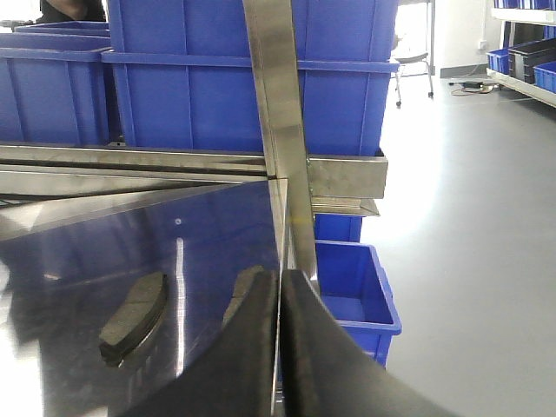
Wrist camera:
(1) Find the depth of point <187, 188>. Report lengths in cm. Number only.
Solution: 68.3
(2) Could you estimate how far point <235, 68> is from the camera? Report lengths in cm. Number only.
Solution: 69.1
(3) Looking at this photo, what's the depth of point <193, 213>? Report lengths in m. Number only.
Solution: 0.591
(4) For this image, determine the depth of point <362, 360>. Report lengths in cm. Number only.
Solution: 7.5
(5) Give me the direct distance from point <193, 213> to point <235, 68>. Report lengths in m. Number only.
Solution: 0.254
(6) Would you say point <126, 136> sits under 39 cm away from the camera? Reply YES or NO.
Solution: NO
